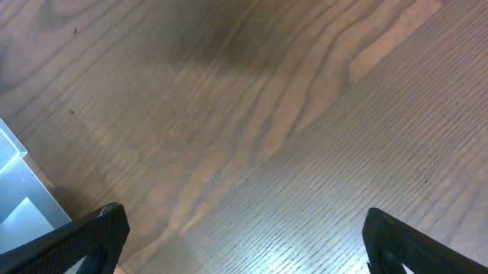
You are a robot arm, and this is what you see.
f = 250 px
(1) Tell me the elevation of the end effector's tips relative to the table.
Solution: 14.6 centimeters
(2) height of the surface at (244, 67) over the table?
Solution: 0.0 centimeters
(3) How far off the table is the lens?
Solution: 23.9 centimeters
